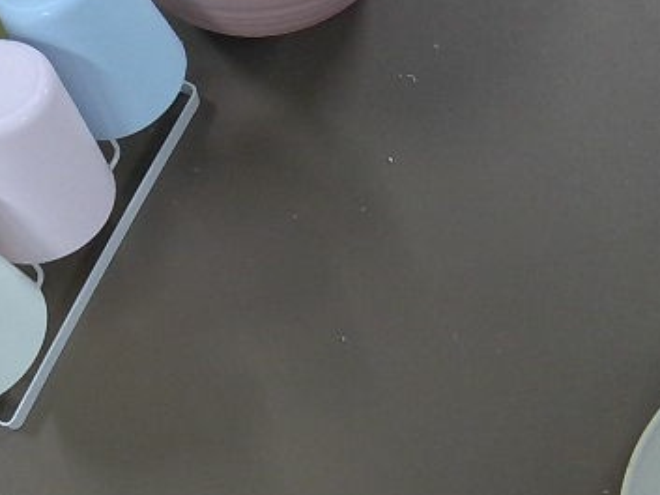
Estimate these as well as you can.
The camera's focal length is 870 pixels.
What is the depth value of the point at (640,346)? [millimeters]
~480 millimeters

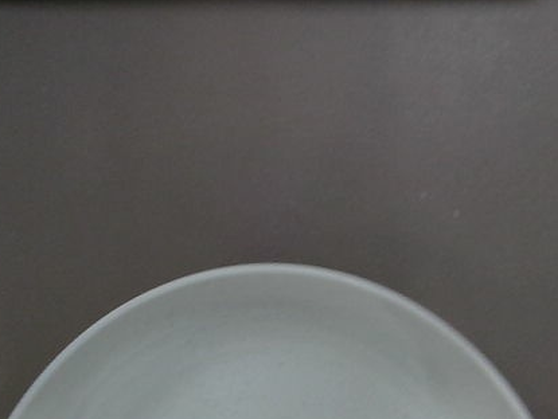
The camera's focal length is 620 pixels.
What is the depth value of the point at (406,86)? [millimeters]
~258 millimeters

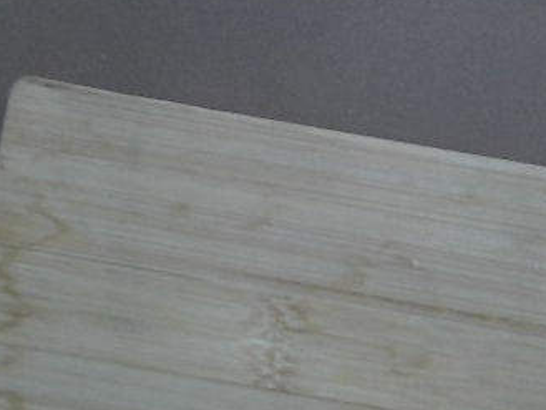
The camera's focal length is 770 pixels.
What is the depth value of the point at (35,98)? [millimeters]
~187 millimeters

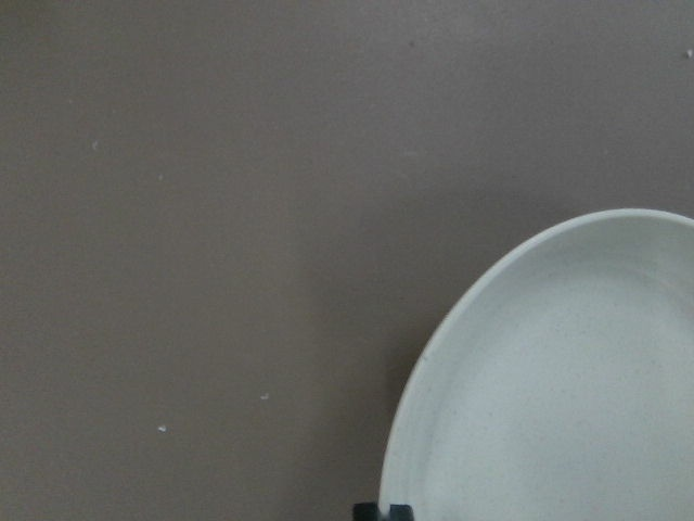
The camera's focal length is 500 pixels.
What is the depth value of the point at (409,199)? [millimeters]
~207 millimeters

